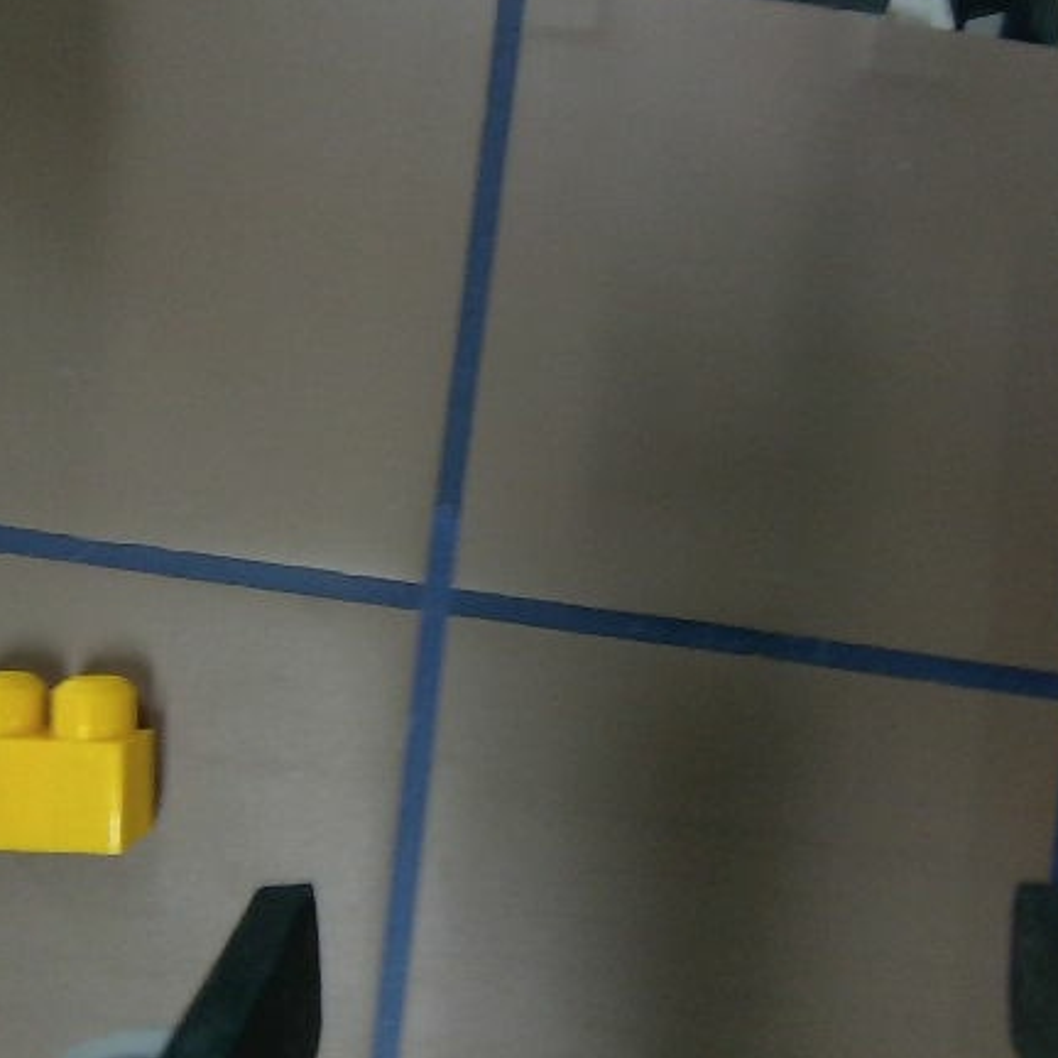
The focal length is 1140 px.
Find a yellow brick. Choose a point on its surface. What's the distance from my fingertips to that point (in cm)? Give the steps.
Where the fingertips would meet: at (672, 901), depth ≈ 16.0 cm
Yellow brick: at (47, 765), depth ≈ 38.0 cm
Ahead = object depth − fingertip depth = 38.0 − 16.0 = 22.0 cm
Right of the fingertips ≈ -19.2 cm
Down from the fingertips ≈ 3.3 cm
Distance = √(ahead² + right² + down²) = √(22.0² + (-19.2)² + 3.3²) = 29.4 cm
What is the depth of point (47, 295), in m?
0.41
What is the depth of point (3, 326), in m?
0.41
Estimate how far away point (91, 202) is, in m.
0.41
